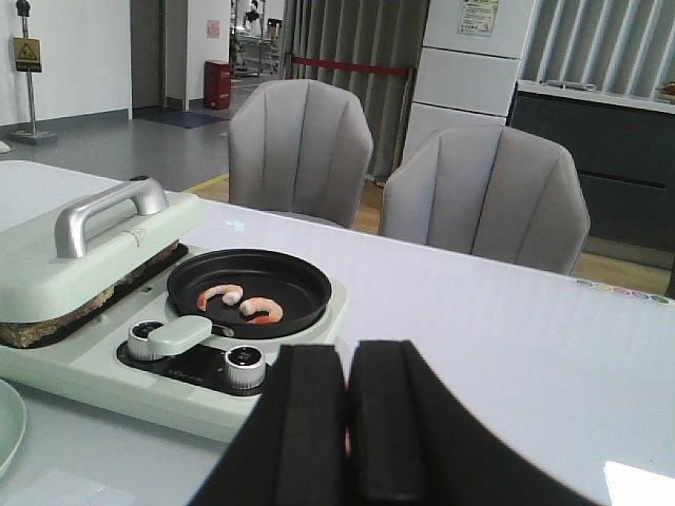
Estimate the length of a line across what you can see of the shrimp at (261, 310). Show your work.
True size ≈ 4.1 cm
Opposite edges: (239, 310), (282, 310)
Size in pixels = 282 − 239 = 43 px
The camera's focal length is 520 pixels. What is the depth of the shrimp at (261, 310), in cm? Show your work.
Depth = focal length × true size ÷ size in pixels = 520 × 4.1 ÷ 43 = 49.6 cm
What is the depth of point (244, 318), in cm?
50.3
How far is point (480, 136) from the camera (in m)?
1.325
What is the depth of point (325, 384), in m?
0.096
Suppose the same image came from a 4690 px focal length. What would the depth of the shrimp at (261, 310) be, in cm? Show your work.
Depth = focal length × true size ÷ size in pixels = 4690 × 4.1 ÷ 43 = 447.2 cm
